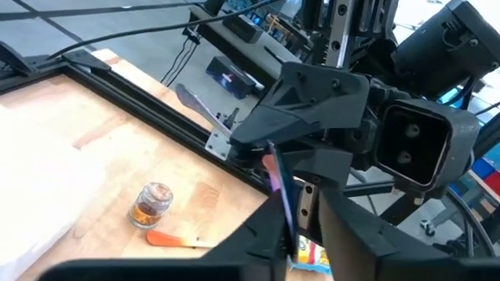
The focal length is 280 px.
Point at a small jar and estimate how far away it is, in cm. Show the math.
Location: (154, 201)
Edge pixels: (137, 227), (163, 185)
Span in pixels = sqrt((163 - 137)^2 + (227 - 185)^2) = 49 px
Physical span: about 6.5 cm
Depth = focal length * physical span / span in pixels = 280 * 6.5 / 49 = 37.1 cm
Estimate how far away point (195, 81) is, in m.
2.785
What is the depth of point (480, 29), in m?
0.186
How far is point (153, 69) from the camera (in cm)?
246.8
